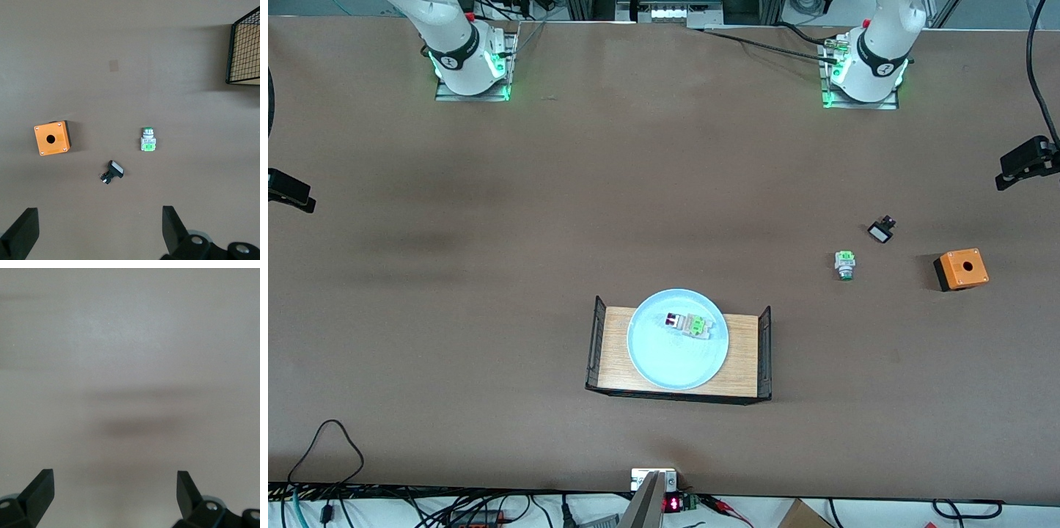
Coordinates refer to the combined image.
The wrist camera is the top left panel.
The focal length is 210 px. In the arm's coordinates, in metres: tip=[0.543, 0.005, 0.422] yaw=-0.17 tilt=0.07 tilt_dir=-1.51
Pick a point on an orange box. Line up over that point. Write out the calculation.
Orange box: at (51, 137)
Where the gripper would land: (108, 130)
Offset right in the image ≈ -0.145 m
Offset up in the image ≈ -0.008 m
Image right, in the arm's axes = (cos(yaw), sin(yaw)) = (cos(-0.17), sin(-0.17)) = (0.986, -0.169)
Image up, in the arm's axes = (-sin(yaw), cos(yaw)) = (0.169, 0.986)
Move = offset right * image right + offset up * image up = -0.145 * (0.986, -0.169) + (-0.008) * (0.169, 0.986) = (-0.144, 0.017) m
Target = tip + move = (0.543, 0.005) + (-0.144, 0.017) = (0.399, 0.022) m
Length of the move = sqrt((-0.144)^2 + 0.017^2) = 0.145 m
Lined up before moving (within 0.02 m)? 0.145 >= 0.02, so no
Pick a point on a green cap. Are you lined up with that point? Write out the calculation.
Green cap: at (148, 141)
Where the gripper would land: (108, 130)
Offset right in the image ≈ 0.107 m
Offset up in the image ≈ -0.027 m
Image right, in the arm's axes = (cos(yaw), sin(yaw)) = (cos(-0.17), sin(-0.17)) = (0.986, -0.169)
Image up, in the arm's axes = (-sin(yaw), cos(yaw)) = (0.169, 0.986)
Move = offset right * image right + offset up * image up = 0.107 * (0.986, -0.169) + (-0.027) * (0.169, 0.986) = (0.101, -0.045) m
Target = tip + move = (0.543, 0.005) + (0.101, -0.045) = (0.644, -0.040) m
Length of the move = sqrt(0.101^2 + (-0.045)^2) = 0.111 m
Lined up (within 0.02 m)? 0.111 >= 0.02, so no
